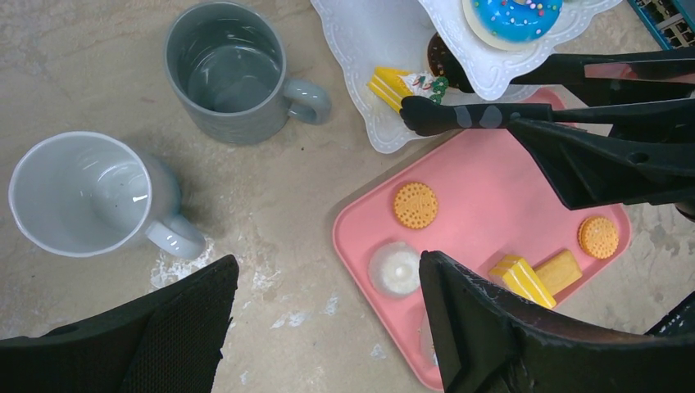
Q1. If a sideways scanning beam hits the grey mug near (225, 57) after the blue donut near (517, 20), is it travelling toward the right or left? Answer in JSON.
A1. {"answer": "left"}

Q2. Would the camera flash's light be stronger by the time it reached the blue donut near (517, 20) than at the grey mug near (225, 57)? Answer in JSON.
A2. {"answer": "yes"}

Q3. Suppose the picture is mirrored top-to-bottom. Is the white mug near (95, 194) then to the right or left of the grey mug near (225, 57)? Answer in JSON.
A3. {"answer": "left"}

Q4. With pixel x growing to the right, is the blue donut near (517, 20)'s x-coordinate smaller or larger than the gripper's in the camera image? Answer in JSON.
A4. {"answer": "larger"}

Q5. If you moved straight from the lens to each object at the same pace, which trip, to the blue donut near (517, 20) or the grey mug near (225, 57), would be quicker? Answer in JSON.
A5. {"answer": "the blue donut"}

